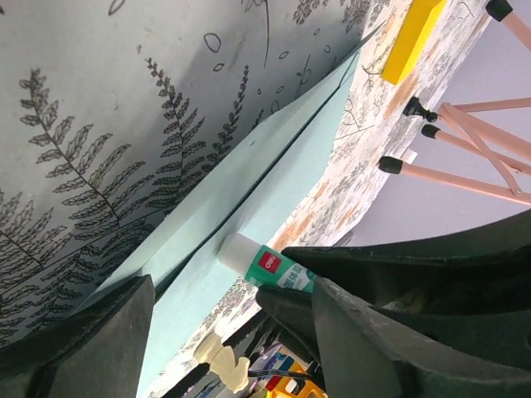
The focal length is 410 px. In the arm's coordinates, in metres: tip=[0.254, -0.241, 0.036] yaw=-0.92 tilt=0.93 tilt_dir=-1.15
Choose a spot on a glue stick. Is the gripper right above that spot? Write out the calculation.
Glue stick: pixel (249, 257)
Where the gripper would land: (179, 249)
Error right in the picture ≈ 0.026 m
Error up in the picture ≈ -0.030 m
Picture right, in the arm's axes = (cos(yaw), sin(yaw)) = (cos(-0.92), sin(-0.92)) = (0.606, -0.796)
Picture up, in the arm's axes = (-sin(yaw), cos(yaw)) = (0.796, 0.606)
Move = error right · picture right + error up · picture up = 0.026 · (0.606, -0.796) + (-0.030) · (0.796, 0.606) = (-0.008, -0.039) m
Target = tip + move = (0.254, -0.241) + (-0.008, -0.039) = (0.246, -0.280) m
Length of the move = √((-0.008)² + (-0.039)²) = 0.040 m
Lined up (within 0.02 m)? 0.040 ≥ 0.02, so no
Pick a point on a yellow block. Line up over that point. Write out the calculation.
Yellow block: pixel (411, 45)
Where the gripper would land: (179, 249)
Error right in the picture ≈ 0.190 m
Error up in the picture ≈ -0.015 m (measured parallel to the ground, though from here the point appears above the landing spot)
Picture right, in the arm's axes = (cos(yaw), sin(yaw)) = (cos(-0.92), sin(-0.92)) = (0.606, -0.796)
Picture up, in the arm's axes = (-sin(yaw), cos(yaw)) = (0.796, 0.606)
Move = error right · picture right + error up · picture up = 0.190 · (0.606, -0.796) + (-0.015) · (0.796, 0.606) = (0.103, -0.160) m
Target = tip + move = (0.254, -0.241) + (0.103, -0.160) = (0.357, -0.401) m
Length of the move = √(0.103² + (-0.160)²) = 0.190 m
Lined up before the move (within 0.02 m)? 0.190 ≥ 0.02, so no
